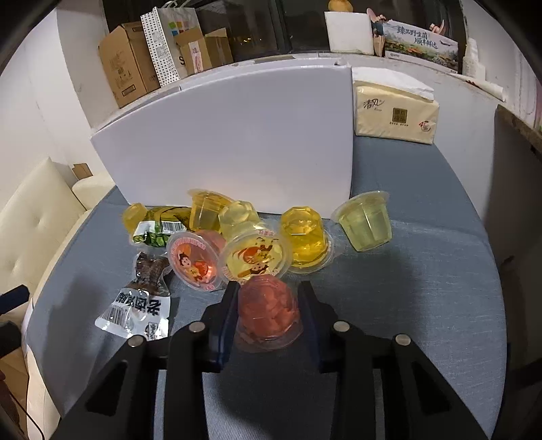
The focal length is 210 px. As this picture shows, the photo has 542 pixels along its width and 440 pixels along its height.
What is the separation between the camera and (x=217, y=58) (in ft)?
2.004

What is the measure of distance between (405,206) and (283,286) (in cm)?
14.3

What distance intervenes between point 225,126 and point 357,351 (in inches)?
5.70

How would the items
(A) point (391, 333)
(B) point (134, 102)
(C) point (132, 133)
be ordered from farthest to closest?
(B) point (134, 102) → (C) point (132, 133) → (A) point (391, 333)

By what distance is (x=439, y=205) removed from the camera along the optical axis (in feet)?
0.517

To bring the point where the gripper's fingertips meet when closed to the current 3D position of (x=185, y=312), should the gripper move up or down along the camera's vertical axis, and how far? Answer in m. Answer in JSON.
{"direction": "down", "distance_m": 0.021}

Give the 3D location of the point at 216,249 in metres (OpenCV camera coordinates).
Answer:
(-0.032, 0.010, 0.130)

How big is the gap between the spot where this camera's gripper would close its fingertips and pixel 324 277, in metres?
0.040

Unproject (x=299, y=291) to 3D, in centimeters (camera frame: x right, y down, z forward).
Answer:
(1.8, 3.2, 11.2)

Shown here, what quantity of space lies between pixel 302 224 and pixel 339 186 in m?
0.041

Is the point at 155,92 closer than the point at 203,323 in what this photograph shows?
No

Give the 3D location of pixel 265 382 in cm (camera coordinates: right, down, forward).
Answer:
(-0.1, 8.7, 9.9)

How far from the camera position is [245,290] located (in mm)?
115

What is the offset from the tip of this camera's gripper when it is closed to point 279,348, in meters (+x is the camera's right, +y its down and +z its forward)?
(0.006, 0.033, -0.018)

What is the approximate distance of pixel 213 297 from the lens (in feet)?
0.466

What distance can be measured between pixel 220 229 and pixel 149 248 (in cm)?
8.6

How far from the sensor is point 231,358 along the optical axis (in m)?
0.111

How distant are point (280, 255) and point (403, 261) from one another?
0.310ft

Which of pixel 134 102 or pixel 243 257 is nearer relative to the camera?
pixel 243 257

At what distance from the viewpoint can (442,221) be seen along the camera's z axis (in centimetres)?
14.5

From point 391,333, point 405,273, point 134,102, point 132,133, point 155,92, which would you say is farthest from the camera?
point 134,102

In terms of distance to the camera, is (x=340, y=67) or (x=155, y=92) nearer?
(x=340, y=67)

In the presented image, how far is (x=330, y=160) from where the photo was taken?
0.415 ft

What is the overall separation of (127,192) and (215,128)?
18.0 cm

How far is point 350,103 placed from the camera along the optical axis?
0.305 feet

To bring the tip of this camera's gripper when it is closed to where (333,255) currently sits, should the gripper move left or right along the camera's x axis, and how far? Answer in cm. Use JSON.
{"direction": "right", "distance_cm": 4.7}

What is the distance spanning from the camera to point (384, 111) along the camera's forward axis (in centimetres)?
22.1
